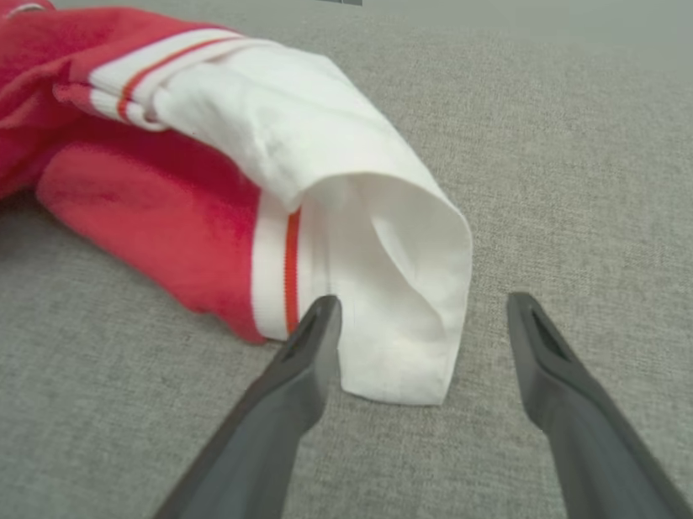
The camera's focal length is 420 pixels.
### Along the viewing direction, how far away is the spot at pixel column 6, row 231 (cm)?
17.1 centimetres

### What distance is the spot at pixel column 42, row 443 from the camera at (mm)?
124 millimetres

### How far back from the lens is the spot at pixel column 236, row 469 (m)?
0.063 metres

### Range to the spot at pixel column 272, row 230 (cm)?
12.5 centimetres

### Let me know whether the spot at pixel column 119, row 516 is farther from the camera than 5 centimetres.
yes

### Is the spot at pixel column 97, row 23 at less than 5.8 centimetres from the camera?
no

